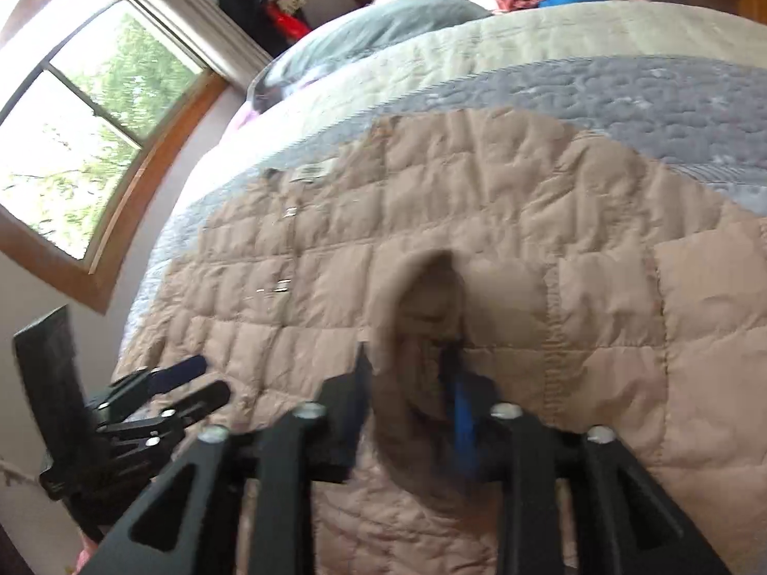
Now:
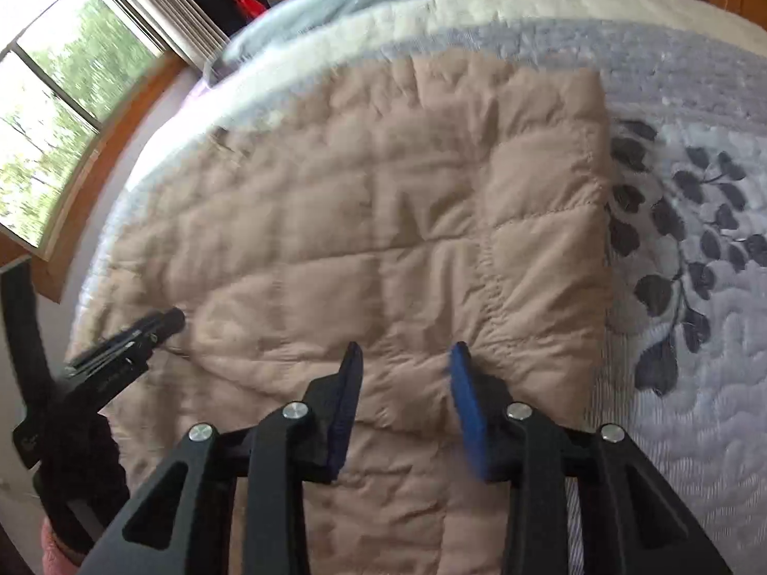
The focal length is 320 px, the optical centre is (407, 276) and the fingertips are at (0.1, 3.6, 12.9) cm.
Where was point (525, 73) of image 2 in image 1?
[586, 139]
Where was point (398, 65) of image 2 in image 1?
[454, 121]
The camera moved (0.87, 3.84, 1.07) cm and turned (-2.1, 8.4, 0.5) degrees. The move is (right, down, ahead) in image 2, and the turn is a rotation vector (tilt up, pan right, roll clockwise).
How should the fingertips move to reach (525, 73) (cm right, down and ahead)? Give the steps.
Match in image 1: (586, 139)
Lens distortion: too large to triangulate
Depth by eye ~ 16.5 cm
Right of the camera ~ 7.6 cm
Down from the camera ~ -13.0 cm
From the fingertips = (right, down, depth) - fingertips = (7.6, -13.0, 16.5) - (0.1, 3.6, 12.9) = (7.5, -16.6, 3.6) cm
Would closing now pinch that exact spot? no
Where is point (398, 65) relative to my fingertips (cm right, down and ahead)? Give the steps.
Match in image 1: (454, 121)
Lens distortion: too large to triangulate
Depth by eye ~ 22.4 cm
Right of the camera ~ -0.8 cm
Down from the camera ~ -17.6 cm
From the fingertips = (right, down, depth) - fingertips = (-0.8, -17.6, 22.4) - (0.1, 3.6, 12.9) = (-0.9, -21.2, 9.5) cm
Would closing now pinch that exact spot? no
